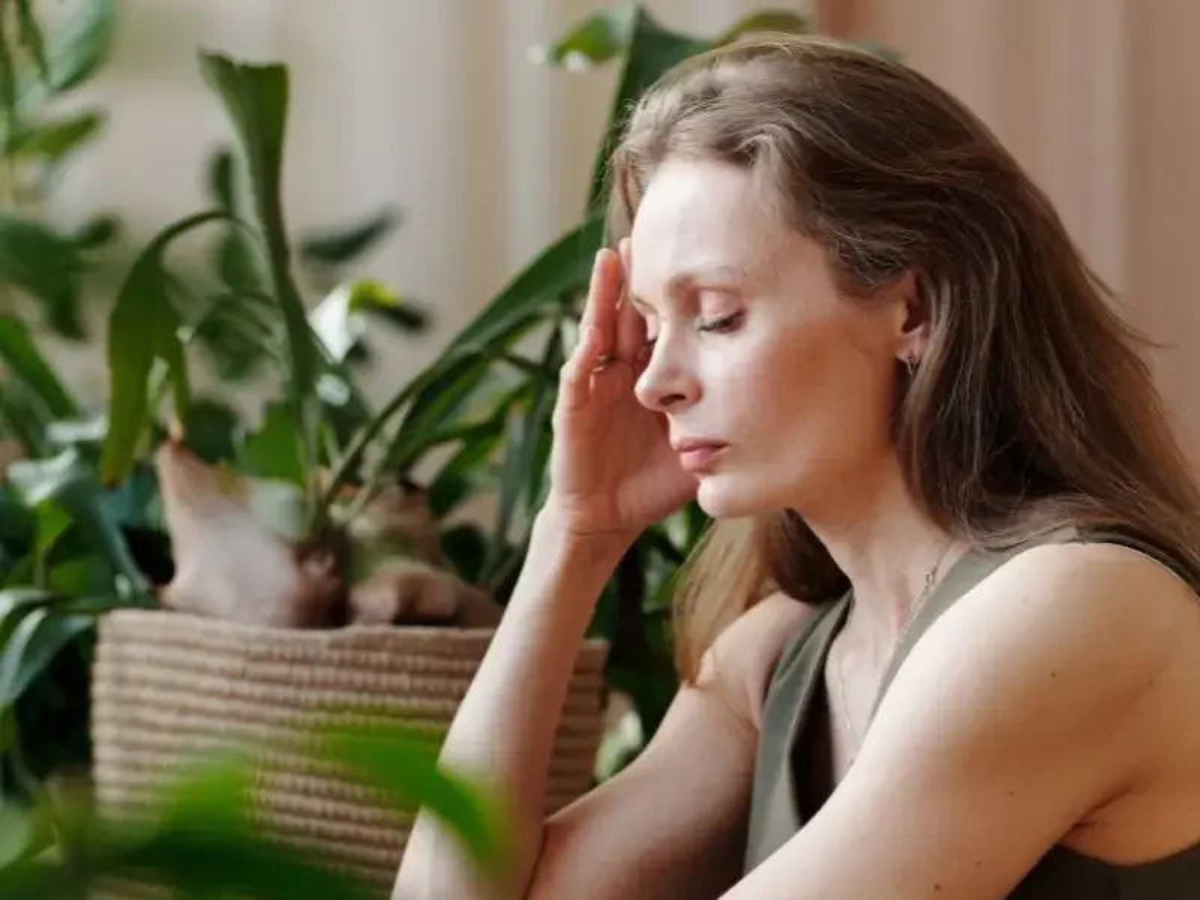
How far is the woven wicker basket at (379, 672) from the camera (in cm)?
202.2
